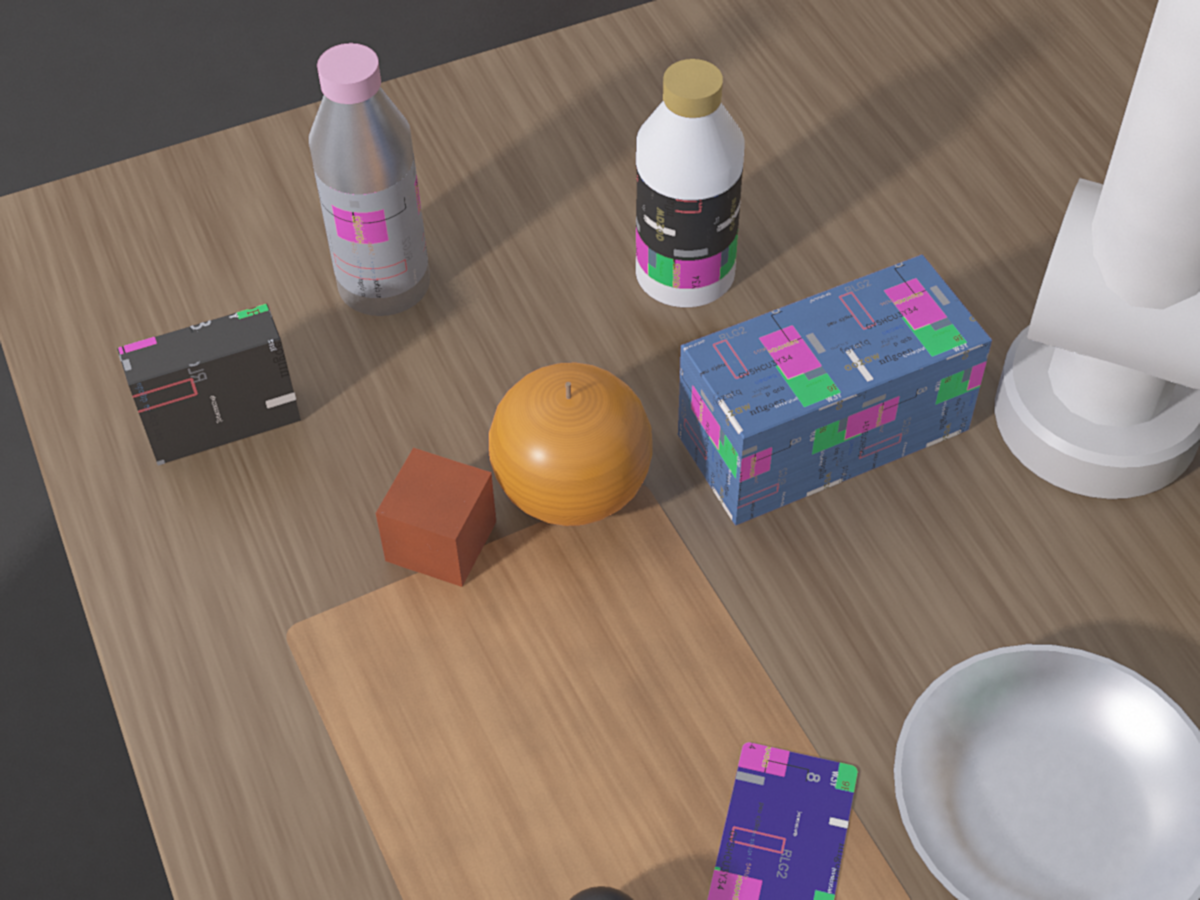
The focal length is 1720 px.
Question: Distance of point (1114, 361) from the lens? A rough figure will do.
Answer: 0.83 metres.

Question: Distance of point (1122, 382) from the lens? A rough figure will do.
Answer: 0.85 metres.

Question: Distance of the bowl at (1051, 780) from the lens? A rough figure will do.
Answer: 0.79 metres.

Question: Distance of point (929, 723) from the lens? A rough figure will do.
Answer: 0.79 metres.

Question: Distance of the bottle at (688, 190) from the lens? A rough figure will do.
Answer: 0.90 metres.

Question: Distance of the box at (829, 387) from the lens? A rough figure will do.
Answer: 0.84 metres.

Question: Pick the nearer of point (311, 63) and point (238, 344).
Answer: Point (238, 344).

